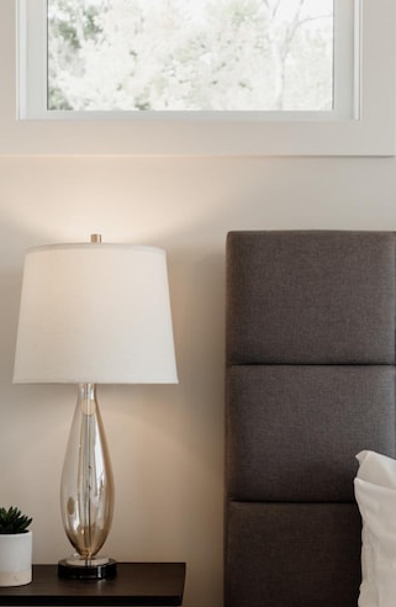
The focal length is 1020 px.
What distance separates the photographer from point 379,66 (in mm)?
2617

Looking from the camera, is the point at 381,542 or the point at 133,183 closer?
the point at 381,542

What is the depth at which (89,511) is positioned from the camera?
2.34 m

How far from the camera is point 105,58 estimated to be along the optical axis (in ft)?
9.08

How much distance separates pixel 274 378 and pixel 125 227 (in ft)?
1.88

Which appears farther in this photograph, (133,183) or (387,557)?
(133,183)

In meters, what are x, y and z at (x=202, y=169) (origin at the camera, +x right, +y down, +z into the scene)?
(0.01, -0.34, 2.63)

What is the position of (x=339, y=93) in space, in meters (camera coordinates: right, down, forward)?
(0.37, -0.55, 2.73)

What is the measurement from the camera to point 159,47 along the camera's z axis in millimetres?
2766

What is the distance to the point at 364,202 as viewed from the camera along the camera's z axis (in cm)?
261

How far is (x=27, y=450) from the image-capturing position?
8.54ft

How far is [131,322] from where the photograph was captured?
2.25 m

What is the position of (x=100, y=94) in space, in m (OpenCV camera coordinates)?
(-0.26, -0.55, 2.76)

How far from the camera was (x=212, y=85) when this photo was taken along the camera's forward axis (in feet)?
9.03

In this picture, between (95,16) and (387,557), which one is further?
(95,16)

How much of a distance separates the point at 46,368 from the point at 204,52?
1.03m

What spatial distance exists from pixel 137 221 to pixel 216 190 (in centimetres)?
22

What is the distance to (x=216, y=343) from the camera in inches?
103

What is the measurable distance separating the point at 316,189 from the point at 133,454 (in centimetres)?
82

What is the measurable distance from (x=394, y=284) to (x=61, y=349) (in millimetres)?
801

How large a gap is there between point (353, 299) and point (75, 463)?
75cm
